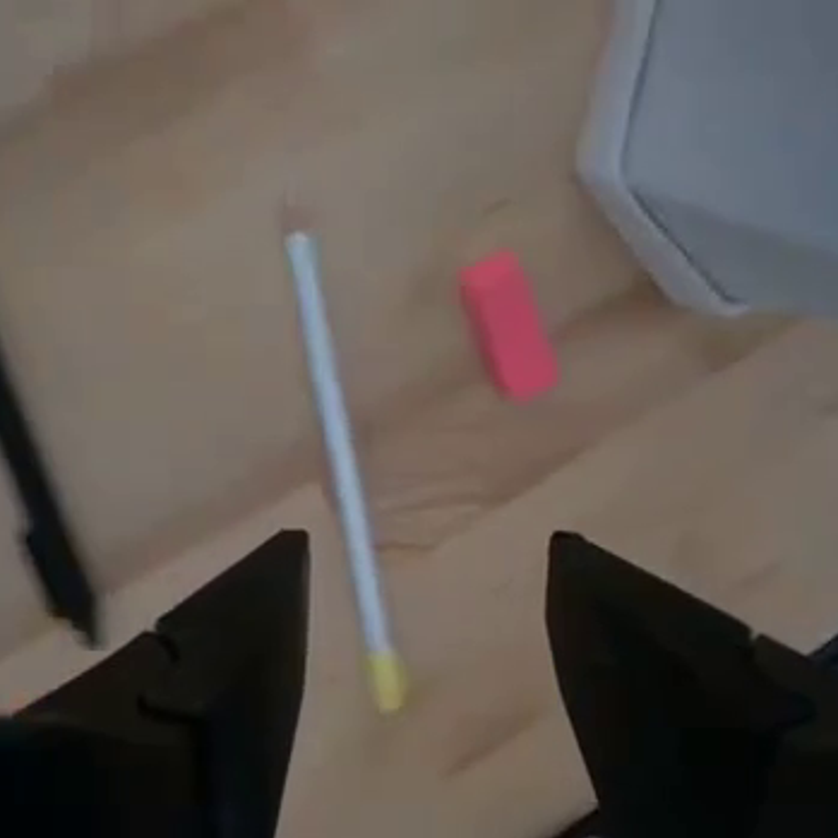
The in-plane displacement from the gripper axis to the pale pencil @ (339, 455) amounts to 2cm left and 4cm down.
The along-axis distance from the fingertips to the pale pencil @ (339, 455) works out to 15cm.
